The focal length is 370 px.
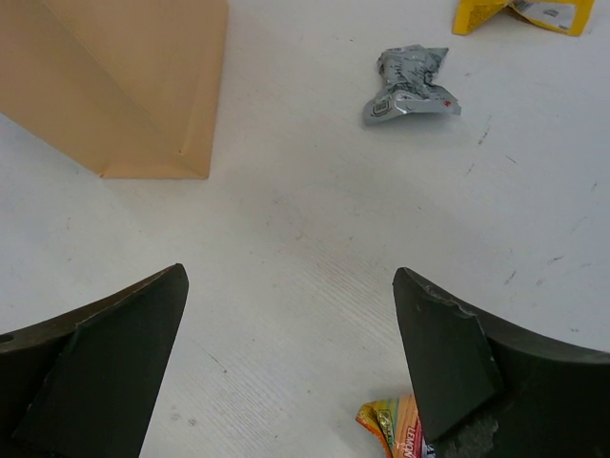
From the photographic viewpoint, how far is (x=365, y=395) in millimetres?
306

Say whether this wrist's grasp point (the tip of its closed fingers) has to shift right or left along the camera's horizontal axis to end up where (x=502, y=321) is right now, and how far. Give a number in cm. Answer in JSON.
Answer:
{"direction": "right", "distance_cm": 5.5}

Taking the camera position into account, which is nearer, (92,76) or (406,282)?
(406,282)

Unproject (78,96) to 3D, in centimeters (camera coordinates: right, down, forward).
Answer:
(-14.7, -8.9, 24.0)

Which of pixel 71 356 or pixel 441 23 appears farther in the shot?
pixel 441 23

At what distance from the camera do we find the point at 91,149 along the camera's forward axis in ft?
1.021

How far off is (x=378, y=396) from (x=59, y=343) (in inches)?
10.96

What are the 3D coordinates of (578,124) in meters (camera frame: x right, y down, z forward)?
(0.259, -0.104, 0.350)

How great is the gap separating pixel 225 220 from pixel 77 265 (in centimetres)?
14.7

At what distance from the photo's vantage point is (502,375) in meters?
0.070

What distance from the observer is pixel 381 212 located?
34.3 centimetres

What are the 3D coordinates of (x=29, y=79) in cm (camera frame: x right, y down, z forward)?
(-16.8, -9.4, 22.5)

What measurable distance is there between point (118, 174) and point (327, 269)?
0.222 m

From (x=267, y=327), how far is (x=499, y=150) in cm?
27.0

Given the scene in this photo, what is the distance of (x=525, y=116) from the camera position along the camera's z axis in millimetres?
355

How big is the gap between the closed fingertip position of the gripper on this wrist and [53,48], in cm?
18.0

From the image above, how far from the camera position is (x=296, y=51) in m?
0.391

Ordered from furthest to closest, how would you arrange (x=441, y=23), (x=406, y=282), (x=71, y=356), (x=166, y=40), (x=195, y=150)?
1. (x=441, y=23)
2. (x=195, y=150)
3. (x=166, y=40)
4. (x=406, y=282)
5. (x=71, y=356)

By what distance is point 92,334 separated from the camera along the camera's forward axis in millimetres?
85

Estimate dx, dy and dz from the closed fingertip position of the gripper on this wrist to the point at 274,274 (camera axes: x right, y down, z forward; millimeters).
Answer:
(-22, 19, 186)

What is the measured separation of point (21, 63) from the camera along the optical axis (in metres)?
0.212

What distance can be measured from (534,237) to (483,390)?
303 mm

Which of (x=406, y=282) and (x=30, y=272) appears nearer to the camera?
(x=406, y=282)

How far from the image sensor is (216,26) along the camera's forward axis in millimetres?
371

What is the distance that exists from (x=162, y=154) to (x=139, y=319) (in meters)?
0.237

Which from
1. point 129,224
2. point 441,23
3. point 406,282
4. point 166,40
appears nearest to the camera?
point 406,282

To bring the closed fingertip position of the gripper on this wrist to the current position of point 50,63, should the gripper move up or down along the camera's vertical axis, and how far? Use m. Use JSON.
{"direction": "up", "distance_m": 0.114}
